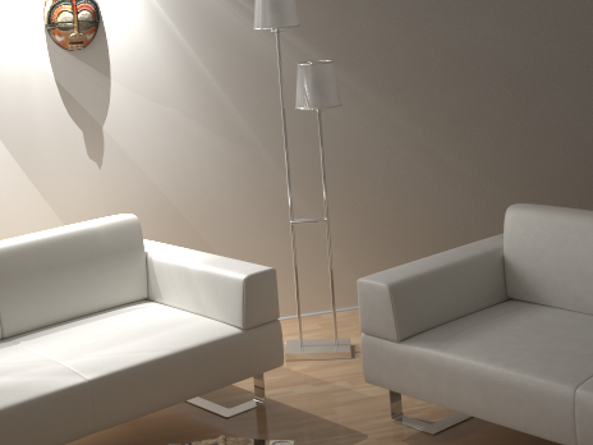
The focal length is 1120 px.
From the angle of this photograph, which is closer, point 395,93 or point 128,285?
point 128,285

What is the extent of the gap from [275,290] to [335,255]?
136 cm

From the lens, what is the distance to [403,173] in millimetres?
5763

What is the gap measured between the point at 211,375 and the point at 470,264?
3.46 ft

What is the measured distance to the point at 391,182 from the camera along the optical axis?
575 cm

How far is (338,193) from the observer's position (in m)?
5.67

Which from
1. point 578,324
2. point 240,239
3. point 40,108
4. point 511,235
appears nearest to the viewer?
point 578,324

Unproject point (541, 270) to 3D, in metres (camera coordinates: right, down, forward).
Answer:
(0.90, 0.16, 4.35)

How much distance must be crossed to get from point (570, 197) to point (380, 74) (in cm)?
125

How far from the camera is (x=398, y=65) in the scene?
5.65 metres

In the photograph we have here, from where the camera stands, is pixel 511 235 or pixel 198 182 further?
pixel 198 182

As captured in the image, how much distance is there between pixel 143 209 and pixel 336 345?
110 cm

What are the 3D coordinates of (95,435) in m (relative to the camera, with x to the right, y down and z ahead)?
(-0.78, 0.81, 4.39)

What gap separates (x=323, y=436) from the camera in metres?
4.30

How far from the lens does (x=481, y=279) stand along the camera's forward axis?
4.39 m

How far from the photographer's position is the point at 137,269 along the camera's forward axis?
4703 mm

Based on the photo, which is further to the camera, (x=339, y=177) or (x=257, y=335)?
(x=339, y=177)

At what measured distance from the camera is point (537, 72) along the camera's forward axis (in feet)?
19.3

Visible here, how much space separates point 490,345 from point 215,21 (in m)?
2.18

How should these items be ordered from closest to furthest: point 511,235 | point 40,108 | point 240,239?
point 511,235 < point 40,108 < point 240,239

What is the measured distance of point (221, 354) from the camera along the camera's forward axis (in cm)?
425

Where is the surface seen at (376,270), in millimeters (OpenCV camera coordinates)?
(395, 231, 5814)

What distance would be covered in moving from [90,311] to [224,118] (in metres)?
1.31
